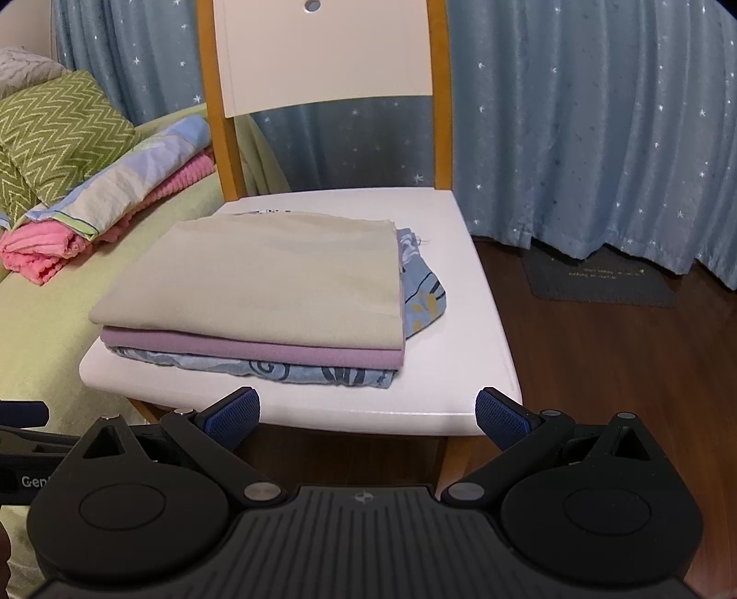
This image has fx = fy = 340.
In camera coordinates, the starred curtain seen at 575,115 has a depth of 0.694 metres.
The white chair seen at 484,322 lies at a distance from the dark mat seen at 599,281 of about 0.911 metres.
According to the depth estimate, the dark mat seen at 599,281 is 0.902 metres from the camera.
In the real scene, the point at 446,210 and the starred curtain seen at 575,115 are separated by 0.672 metres, point to point.
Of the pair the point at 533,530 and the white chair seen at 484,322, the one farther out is the white chair seen at 484,322.
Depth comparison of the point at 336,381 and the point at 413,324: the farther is the point at 413,324.
